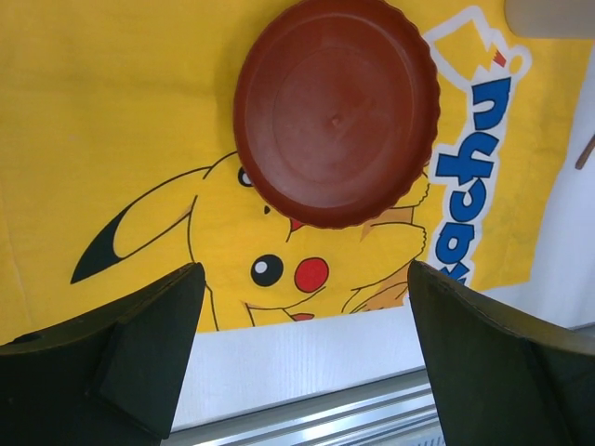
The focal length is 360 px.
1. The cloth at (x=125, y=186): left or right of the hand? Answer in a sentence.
In the photo, the cloth is found to the left of the gripper.
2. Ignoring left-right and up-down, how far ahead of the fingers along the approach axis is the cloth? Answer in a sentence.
For the fingertips to be even with the cloth, the arm must advance 10.6 centimetres.
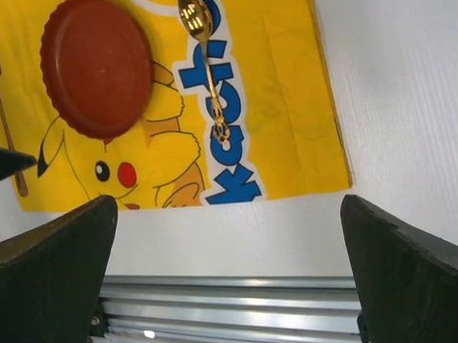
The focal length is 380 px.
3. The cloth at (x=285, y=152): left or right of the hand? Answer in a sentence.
In the photo, the cloth is found to the right of the gripper.
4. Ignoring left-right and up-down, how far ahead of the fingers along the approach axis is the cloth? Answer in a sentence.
For the fingertips to be even with the cloth, the arm must advance 16.6 centimetres.
